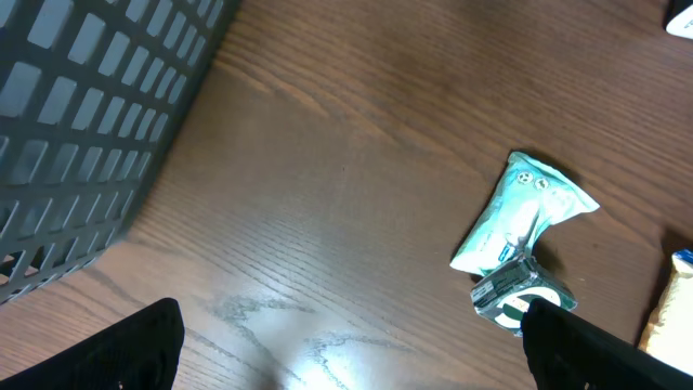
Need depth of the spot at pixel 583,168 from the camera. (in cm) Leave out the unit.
33.7
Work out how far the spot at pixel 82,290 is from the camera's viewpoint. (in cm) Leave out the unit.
34.7
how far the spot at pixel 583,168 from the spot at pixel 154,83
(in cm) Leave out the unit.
38.1
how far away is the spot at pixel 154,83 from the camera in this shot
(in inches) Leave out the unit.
9.9
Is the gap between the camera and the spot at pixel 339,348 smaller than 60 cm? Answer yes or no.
yes
